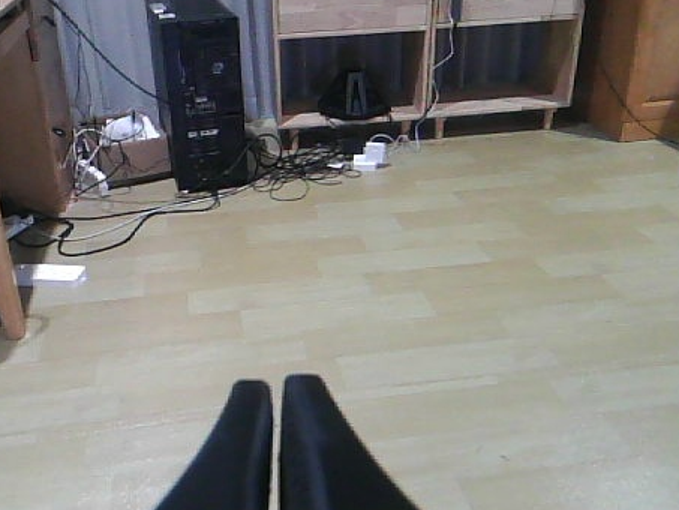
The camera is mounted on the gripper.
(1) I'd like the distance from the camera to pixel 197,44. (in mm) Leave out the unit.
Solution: 2325
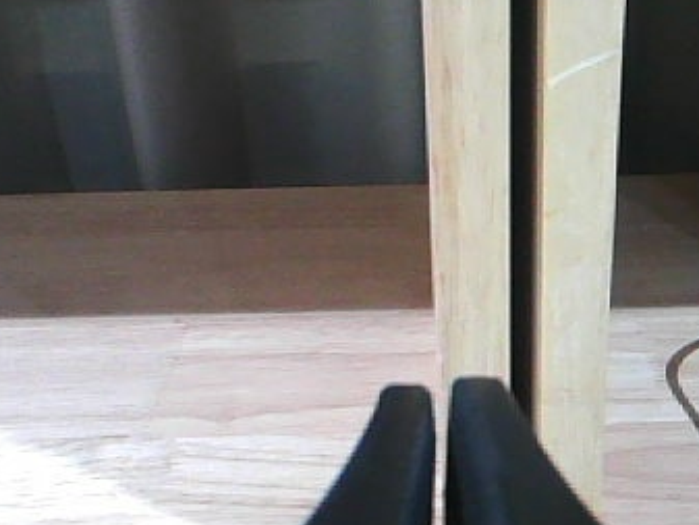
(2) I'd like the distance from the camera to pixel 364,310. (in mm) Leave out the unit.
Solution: 453
